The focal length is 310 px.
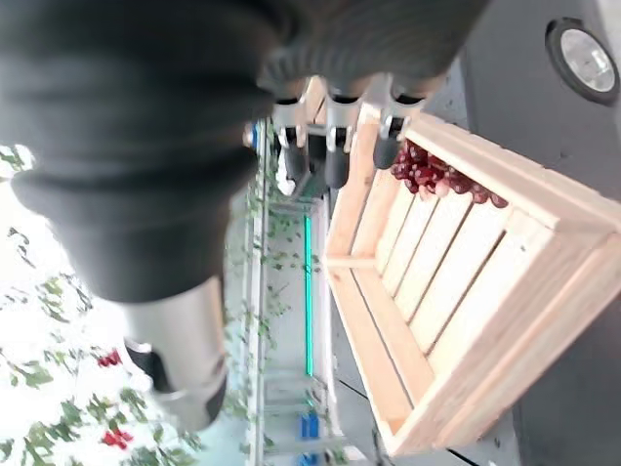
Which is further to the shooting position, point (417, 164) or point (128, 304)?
point (417, 164)

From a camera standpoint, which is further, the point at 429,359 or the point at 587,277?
the point at 429,359

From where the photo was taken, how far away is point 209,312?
0.07 meters

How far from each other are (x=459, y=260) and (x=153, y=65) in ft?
1.15

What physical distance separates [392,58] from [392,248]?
1.354 ft

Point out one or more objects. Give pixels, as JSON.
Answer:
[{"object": "crate", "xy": [457, 322]}]

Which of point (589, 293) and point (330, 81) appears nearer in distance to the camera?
point (330, 81)

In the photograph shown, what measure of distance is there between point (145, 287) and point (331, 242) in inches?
17.76

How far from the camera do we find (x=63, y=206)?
60 mm

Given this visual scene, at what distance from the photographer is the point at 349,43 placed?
76 millimetres

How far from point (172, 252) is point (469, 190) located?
33.0 centimetres

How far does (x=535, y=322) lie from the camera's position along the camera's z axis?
0.686 feet

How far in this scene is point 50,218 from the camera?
0.211ft

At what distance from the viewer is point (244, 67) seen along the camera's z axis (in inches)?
2.47

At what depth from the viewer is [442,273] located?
364mm

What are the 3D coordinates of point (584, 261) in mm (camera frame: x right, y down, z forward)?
(156, 16, 184)

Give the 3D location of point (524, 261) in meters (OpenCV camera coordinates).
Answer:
(0.119, 0.016, 0.179)

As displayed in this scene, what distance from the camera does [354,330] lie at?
41.5cm
